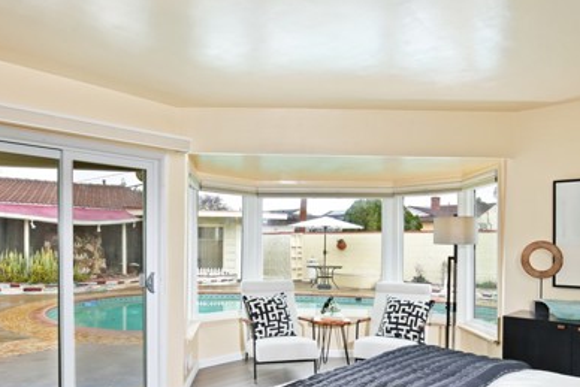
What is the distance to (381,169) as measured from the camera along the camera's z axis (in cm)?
497

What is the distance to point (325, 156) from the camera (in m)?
4.22

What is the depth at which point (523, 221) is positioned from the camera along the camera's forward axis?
407 centimetres

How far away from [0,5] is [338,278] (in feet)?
14.9

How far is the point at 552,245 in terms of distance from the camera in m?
3.84

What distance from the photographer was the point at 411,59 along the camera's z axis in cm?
299

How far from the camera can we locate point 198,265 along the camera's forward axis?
525cm

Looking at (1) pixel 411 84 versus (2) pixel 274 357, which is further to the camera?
(2) pixel 274 357

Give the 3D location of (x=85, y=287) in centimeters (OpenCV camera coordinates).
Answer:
(-154, 72, 351)

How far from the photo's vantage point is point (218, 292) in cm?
541

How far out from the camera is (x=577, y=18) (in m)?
2.48

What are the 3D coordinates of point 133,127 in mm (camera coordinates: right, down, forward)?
(-1203, -493, 3713)

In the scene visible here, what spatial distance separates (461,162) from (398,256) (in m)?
1.58

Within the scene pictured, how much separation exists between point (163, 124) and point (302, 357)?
2492mm

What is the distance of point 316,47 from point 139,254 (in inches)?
86.2

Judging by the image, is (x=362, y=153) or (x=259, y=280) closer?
(x=362, y=153)

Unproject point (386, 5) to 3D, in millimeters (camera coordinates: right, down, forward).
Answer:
(449, -868, 2335)

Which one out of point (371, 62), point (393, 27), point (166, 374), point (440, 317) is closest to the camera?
point (393, 27)

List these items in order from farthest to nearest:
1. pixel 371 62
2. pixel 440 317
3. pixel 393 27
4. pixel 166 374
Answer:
pixel 440 317 → pixel 166 374 → pixel 371 62 → pixel 393 27

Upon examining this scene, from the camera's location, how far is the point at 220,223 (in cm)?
555

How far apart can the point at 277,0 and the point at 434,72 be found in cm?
137

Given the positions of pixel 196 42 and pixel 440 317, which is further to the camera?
pixel 440 317

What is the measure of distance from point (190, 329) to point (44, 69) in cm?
261
